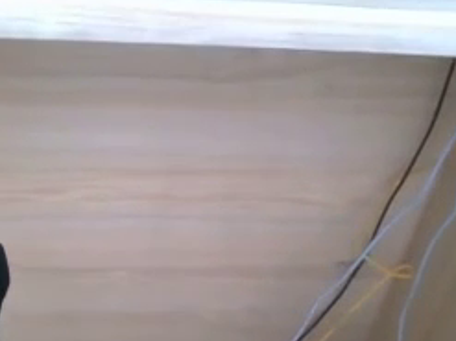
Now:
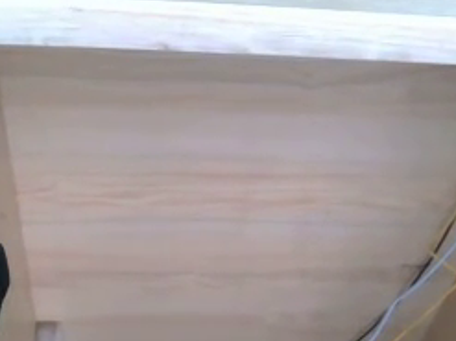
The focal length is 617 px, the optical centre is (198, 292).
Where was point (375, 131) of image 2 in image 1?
[291, 126]
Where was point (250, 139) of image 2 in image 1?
[164, 134]
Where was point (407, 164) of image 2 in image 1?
[328, 160]
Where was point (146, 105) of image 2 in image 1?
[54, 101]
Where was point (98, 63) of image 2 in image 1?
[1, 59]
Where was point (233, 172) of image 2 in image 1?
[151, 167]
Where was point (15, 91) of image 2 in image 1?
out of view
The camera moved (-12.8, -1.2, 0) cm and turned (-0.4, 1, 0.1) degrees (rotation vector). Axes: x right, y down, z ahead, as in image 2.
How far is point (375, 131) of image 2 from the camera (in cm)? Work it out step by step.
Match in image 1: (291, 126)
Lens distortion: small
Corrected for the turn = (291, 126) rotated by (0.4, -1, -0.1) degrees = (280, 122)
Shift in x = 280 - 375 = -95 px
Pixels from centre = 280 - 198 = 82 px
Depth = (focal length * move right - pixels from centre * move ahead) / shift = (617 * (-12.8) - 82 * 0) / (-95) = (-7897.6 - 0) / (-95) = -7897.6 / (-95) = 83.1 cm
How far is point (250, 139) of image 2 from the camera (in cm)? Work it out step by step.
Match in image 1: (164, 134)
Lens distortion: small
Corrected for the turn = (164, 134) rotated by (0.4, -1, -0.1) degrees = (153, 129)
Shift in x = 153 - 250 = -97 px
Pixels from centre = 153 - 198 = -45 px
Depth = (focal length * move right - pixels from centre * move ahead) / shift = (617 * (-12.8) - (-45) * 0) / (-97) = (-7897.6 - 0) / (-97) = -7897.6 / (-97) = 81.4 cm
